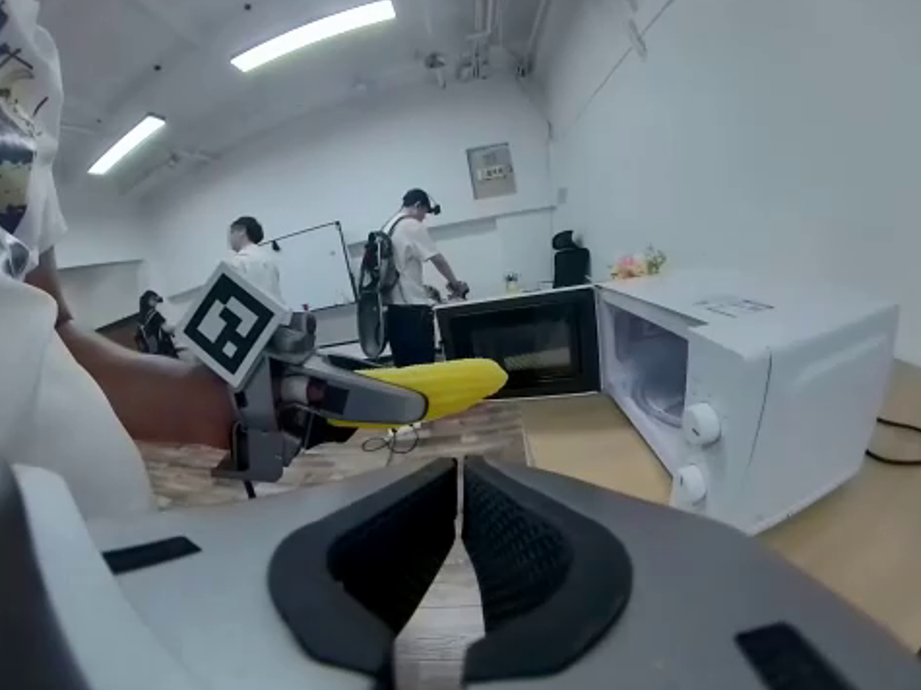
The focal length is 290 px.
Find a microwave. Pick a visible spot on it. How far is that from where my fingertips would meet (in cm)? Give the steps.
Where the fingertips would meet: at (443, 451), depth ≈ 10.7 cm
Microwave: at (543, 334), depth ≈ 62.2 cm
Forward = object depth - fingertip depth = 62.2 - 10.7 = 51.5 cm
Right of the fingertips ≈ 18.7 cm
Down from the fingertips ≈ -0.7 cm
Distance = sqrt(forward^2 + right^2 + down^2) = sqrt(51.5^2 + 18.7^2 + (-0.7)^2) = 54.8 cm
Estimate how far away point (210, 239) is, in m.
3.172
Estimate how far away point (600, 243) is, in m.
2.259
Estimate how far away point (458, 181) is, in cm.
299.7
